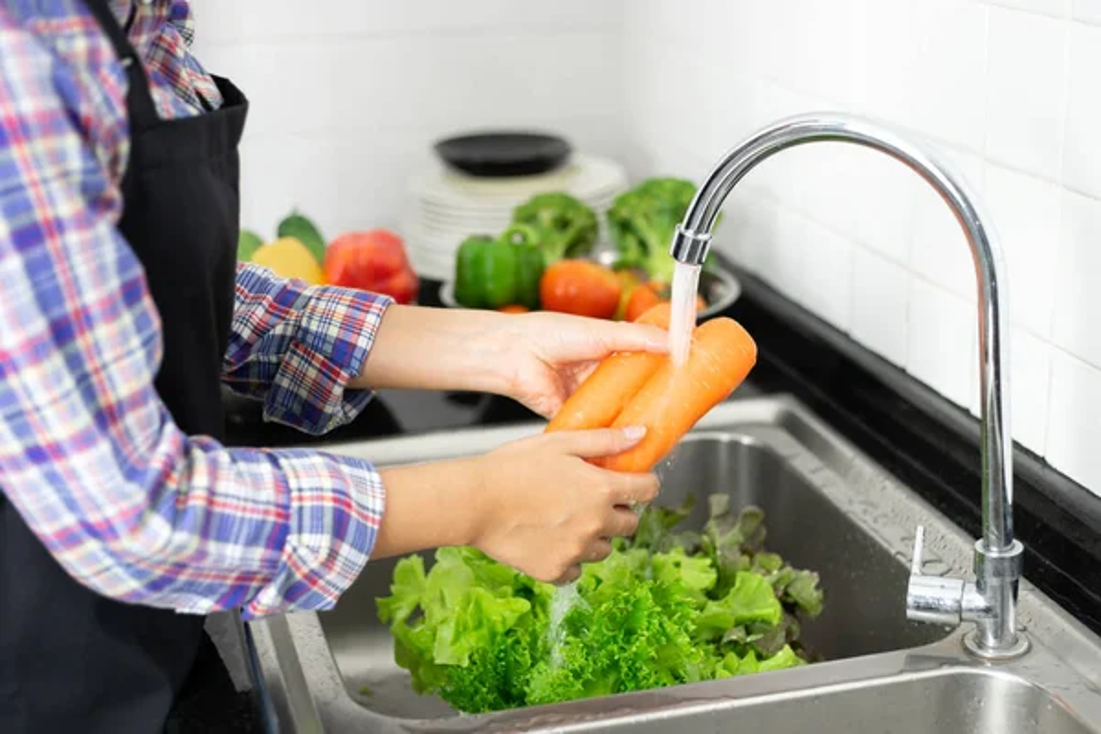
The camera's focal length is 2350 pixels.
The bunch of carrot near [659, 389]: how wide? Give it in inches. Just about 3.6 inches.
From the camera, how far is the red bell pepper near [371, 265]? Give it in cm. It's 238.0 centimetres away.
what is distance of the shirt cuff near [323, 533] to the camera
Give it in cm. 146.5 centimetres, roughly.
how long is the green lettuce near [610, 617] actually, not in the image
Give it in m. 0.332 metres or so.
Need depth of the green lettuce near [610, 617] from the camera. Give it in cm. About 174.5 centimetres.
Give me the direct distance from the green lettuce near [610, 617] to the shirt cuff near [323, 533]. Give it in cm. Approximately 34.7 centimetres.
